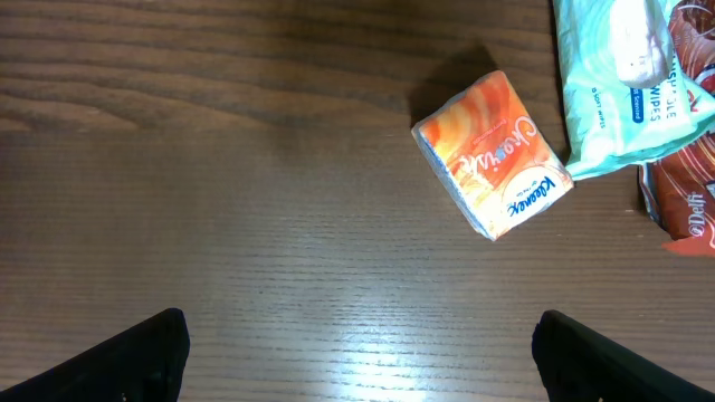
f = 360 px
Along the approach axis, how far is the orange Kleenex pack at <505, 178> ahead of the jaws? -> 9.8 cm
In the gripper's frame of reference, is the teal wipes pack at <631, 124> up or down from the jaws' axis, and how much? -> Up by 2.8 cm
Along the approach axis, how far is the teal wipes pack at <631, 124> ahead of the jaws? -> 10.8 cm
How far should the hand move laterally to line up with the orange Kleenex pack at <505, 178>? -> Right by 7.3 cm
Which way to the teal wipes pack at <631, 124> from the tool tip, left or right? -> Right
